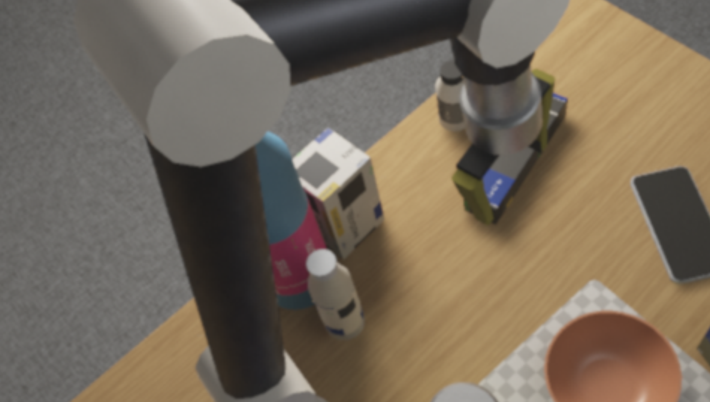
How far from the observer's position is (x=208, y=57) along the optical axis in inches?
13.71

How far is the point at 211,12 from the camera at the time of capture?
0.358 m

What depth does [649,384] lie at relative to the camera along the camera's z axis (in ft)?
2.607

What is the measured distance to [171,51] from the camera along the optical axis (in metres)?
0.343

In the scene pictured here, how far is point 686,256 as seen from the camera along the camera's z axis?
87.2 cm

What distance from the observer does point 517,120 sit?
56.6 centimetres

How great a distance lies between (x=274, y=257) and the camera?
0.817 m

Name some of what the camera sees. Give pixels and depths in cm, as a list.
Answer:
- box (340, 192): 85.7 cm
- phone (680, 226): 89.4 cm
